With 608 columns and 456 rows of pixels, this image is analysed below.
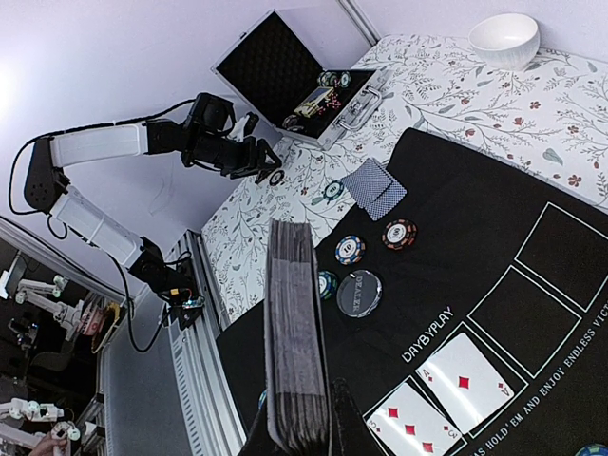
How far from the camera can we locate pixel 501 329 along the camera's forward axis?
261 mm

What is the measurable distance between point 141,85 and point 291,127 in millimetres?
363

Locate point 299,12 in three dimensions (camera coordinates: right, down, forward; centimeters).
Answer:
(-1.5, -52.5, 68.0)

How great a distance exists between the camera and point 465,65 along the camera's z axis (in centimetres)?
48.4

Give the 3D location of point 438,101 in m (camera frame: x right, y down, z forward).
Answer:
(0.221, -0.208, 0.483)

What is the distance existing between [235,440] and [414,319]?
30.3cm

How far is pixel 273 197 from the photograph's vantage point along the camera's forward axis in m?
0.649

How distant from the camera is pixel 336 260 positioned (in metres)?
0.446

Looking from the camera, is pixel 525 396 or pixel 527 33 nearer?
pixel 525 396

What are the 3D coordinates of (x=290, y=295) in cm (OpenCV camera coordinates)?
(-0.4, 1.8, 8.3)

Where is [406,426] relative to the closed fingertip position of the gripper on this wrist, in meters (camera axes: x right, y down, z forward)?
(0.097, 0.144, 0.173)

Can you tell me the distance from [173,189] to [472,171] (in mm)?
691

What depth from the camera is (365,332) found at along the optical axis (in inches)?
14.17

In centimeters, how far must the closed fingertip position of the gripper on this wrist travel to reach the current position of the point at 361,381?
27.0

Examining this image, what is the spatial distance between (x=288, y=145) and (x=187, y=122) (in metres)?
0.254

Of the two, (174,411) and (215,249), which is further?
(215,249)

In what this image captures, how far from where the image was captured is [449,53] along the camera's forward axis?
52.6cm

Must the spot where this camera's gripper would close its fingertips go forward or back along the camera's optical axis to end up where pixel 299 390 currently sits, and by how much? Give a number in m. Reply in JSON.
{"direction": "back", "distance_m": 0.027}

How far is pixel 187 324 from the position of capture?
1.966 ft

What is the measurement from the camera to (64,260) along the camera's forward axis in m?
0.713

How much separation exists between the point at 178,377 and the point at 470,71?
2.525 feet

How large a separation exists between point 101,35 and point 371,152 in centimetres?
62.5

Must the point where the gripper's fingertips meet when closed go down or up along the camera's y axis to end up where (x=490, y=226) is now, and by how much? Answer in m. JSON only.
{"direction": "up", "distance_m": 0.052}

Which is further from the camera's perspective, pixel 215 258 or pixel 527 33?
pixel 215 258

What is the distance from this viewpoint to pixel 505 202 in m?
0.310

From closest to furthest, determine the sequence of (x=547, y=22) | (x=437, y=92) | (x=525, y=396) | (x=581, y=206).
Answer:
(x=525, y=396) < (x=581, y=206) < (x=547, y=22) < (x=437, y=92)

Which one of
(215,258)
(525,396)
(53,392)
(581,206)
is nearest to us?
(525,396)
